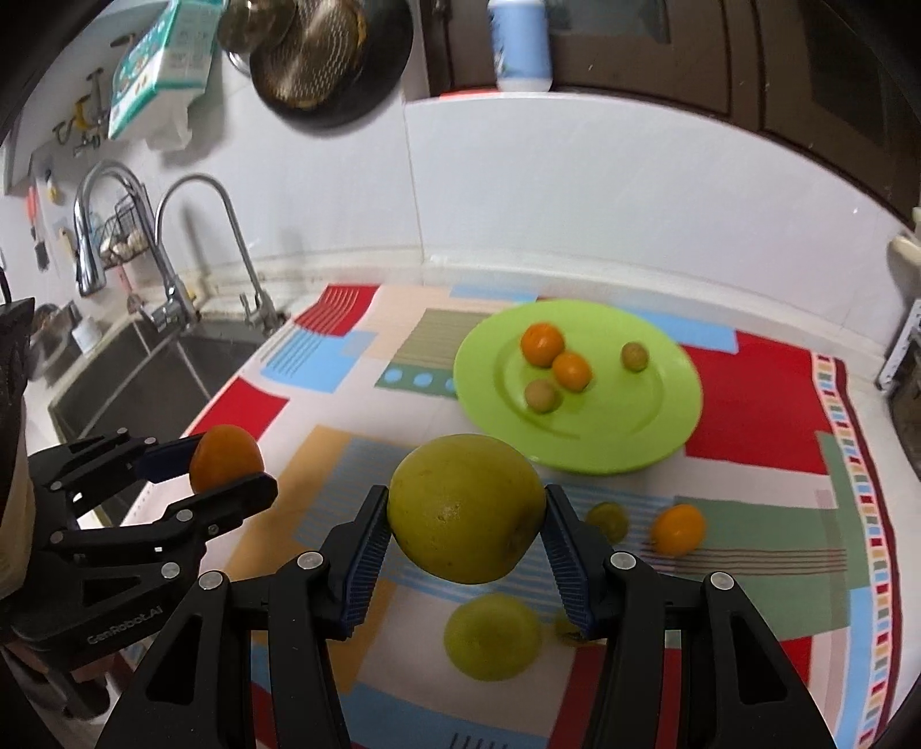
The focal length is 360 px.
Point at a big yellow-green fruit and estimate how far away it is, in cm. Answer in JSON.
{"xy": [465, 506], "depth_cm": 9.2}
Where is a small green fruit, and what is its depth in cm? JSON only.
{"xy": [611, 519], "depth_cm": 18.8}
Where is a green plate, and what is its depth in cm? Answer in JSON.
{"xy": [632, 427], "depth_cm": 25.5}
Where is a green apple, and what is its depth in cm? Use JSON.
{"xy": [492, 636], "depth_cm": 13.2}
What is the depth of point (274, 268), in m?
0.492
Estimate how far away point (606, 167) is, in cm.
28.3
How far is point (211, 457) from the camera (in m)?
0.121
